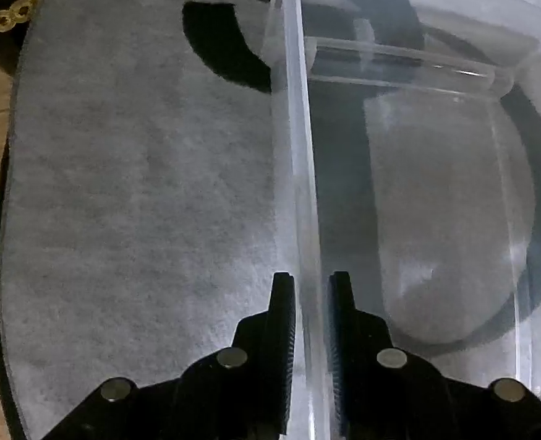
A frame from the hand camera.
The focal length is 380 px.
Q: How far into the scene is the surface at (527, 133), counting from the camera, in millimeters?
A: 183 millimeters or so.
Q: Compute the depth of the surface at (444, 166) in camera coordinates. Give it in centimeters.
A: About 19.2 centimeters.
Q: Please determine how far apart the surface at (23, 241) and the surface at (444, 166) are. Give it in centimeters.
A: I get 22.3 centimeters.
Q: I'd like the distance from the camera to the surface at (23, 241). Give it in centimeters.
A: Estimated at 15.6 centimeters.
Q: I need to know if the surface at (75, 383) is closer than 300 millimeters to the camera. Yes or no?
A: Yes.
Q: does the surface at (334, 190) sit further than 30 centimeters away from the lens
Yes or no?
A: No.
